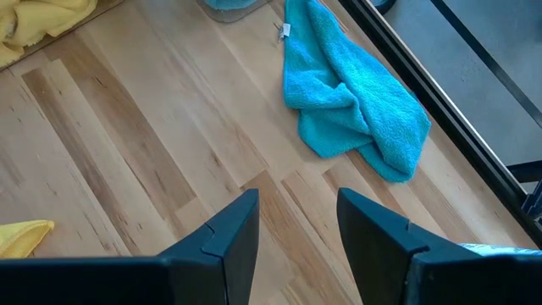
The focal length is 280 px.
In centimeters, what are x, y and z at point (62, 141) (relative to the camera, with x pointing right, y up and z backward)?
(-23.9, 1.3, -30.3)

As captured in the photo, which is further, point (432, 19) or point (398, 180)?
point (432, 19)

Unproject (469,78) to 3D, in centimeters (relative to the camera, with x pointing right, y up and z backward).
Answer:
(106.5, 40.9, -149.6)

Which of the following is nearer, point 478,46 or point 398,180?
point 398,180

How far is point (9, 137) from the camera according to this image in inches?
11.65

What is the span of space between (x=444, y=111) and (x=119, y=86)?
418 millimetres

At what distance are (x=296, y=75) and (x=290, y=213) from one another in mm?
172

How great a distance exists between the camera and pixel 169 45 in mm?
350

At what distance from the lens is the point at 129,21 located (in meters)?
0.350

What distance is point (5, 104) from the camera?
303 mm

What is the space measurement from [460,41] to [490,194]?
156.1cm

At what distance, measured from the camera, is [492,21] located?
162.4cm

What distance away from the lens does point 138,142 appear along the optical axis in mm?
316

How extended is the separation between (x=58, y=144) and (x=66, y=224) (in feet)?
0.291

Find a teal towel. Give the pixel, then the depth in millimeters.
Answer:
(351, 93), 325 millimeters

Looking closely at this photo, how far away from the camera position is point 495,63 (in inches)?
61.10

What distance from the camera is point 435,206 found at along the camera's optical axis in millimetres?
353

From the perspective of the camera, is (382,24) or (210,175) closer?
(210,175)
